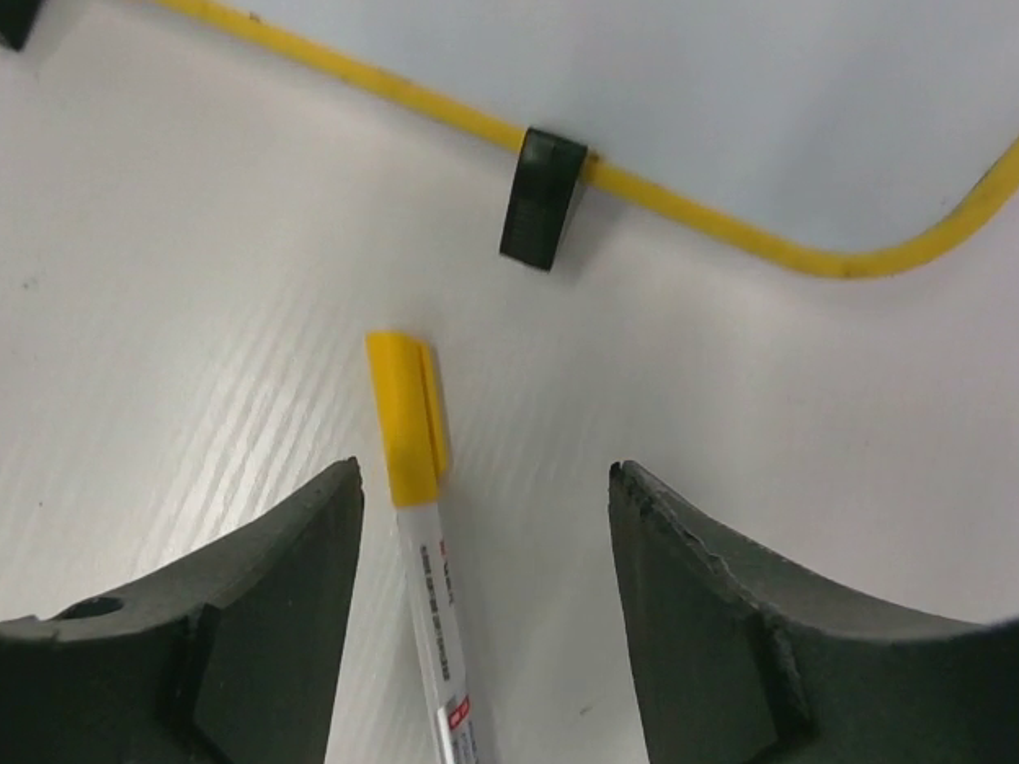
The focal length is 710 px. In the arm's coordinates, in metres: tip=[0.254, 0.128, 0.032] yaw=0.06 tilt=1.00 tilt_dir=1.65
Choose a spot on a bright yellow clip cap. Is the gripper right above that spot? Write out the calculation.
Bright yellow clip cap: at (400, 355)
Where the gripper would land: (487, 473)
Offset right in the image ≈ -0.020 m
Offset up in the image ≈ 0.028 m
Image right, in the arm's axes = (cos(yaw), sin(yaw)) = (cos(0.06), sin(0.06)) = (0.998, 0.060)
Image up, in the arm's axes = (-sin(yaw), cos(yaw)) = (-0.060, 0.998)
Move = offset right × image right + offset up × image up = -0.020 × (0.998, 0.060) + 0.028 × (-0.060, 0.998) = (-0.022, 0.027) m
New position = tip + move = (0.254, 0.128) + (-0.022, 0.027) = (0.232, 0.155) m
Distance to move = √((-0.022)² + 0.027²) = 0.035 m
Lined up (within 0.02 m)? 0.035 ≥ 0.02, so no
